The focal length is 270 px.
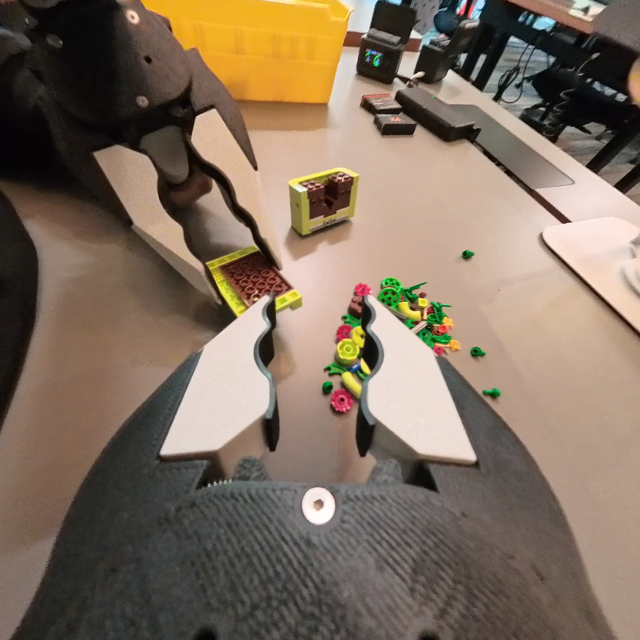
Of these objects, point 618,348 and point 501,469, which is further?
point 618,348

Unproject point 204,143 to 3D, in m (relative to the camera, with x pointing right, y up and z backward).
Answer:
(-0.070, 0.106, -0.161)

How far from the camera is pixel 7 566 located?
0.12 meters

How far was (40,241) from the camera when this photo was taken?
0.701 feet

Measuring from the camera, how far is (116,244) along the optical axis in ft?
0.73

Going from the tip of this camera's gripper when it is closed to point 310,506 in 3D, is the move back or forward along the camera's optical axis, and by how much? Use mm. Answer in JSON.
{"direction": "back", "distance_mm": 102}

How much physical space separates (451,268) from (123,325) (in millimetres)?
285

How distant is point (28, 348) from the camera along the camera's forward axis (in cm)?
17.1

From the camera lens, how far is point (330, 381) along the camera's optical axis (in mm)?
188

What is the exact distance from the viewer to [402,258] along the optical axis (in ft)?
0.87

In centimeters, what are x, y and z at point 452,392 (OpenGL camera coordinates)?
(3.9, -2.1, -7.8)

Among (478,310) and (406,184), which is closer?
(478,310)

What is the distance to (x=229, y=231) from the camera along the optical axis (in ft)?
0.82

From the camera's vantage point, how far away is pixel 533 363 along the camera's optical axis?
0.720 ft

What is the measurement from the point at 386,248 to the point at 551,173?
354 millimetres

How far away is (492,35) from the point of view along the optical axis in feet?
5.71

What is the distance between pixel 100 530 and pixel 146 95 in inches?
7.73

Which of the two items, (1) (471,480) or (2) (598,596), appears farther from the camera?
(2) (598,596)

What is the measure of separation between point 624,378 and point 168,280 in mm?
383

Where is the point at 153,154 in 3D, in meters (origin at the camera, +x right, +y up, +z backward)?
(-0.111, 0.110, -0.179)

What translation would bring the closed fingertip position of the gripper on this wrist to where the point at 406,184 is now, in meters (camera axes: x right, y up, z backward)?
(0.108, 0.154, -0.183)

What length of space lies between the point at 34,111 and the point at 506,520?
354 mm

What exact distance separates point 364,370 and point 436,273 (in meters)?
0.14

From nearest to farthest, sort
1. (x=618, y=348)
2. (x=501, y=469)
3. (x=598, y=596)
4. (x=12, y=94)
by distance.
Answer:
(x=501, y=469), (x=598, y=596), (x=12, y=94), (x=618, y=348)

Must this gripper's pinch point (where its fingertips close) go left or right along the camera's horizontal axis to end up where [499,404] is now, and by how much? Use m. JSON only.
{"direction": "right", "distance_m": 0.132}

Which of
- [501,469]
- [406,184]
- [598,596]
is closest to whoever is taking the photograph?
[501,469]

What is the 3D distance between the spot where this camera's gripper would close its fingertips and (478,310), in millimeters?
169
